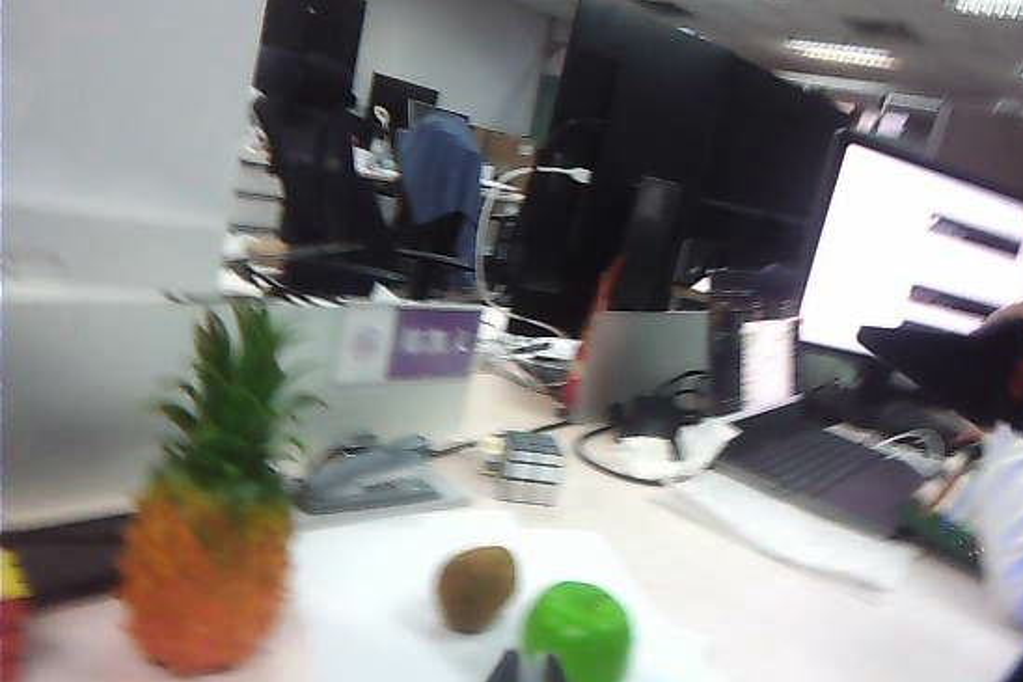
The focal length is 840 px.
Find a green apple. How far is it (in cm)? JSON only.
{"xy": [578, 623], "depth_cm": 55.1}
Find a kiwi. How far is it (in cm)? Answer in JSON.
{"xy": [477, 578], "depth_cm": 61.9}
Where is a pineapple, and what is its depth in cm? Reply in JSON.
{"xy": [205, 563], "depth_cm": 50.0}
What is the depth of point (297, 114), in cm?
231.1
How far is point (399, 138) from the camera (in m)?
3.673
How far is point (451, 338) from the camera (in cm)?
93.4
